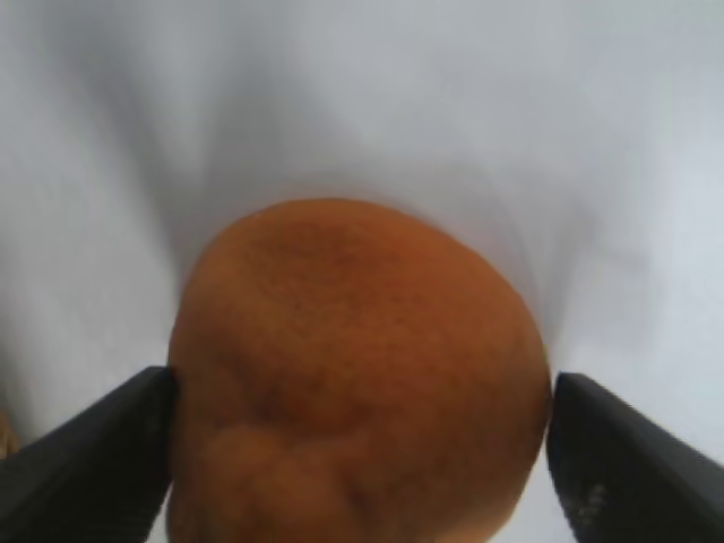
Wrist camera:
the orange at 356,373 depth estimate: 9.2 cm
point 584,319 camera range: 12.0 cm
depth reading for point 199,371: 10.2 cm
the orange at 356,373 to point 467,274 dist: 3.0 cm
